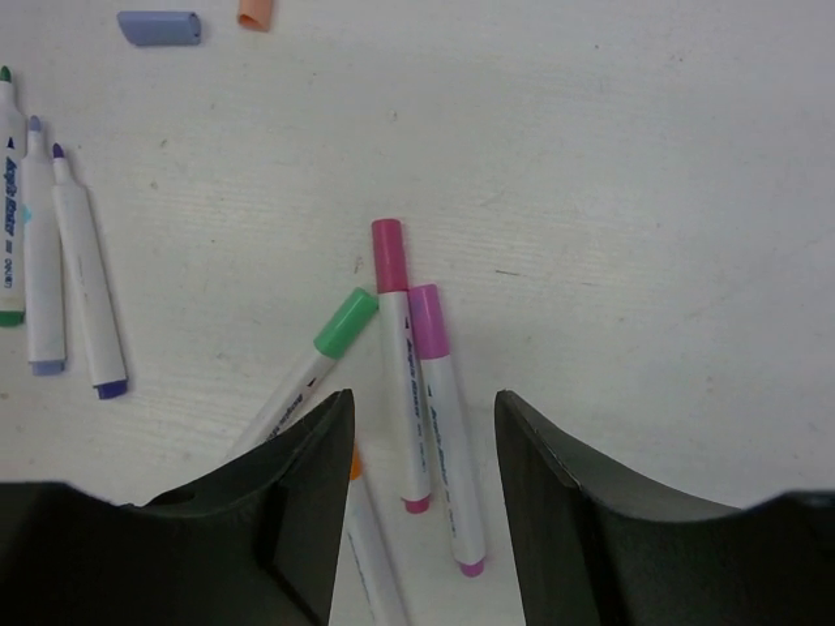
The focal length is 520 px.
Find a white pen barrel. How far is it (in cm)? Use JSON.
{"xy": [401, 365], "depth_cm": 21.5}
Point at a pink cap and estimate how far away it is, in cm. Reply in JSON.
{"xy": [424, 303], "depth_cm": 21.2}
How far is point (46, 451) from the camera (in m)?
0.228
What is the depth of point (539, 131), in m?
0.217
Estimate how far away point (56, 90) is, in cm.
22.4
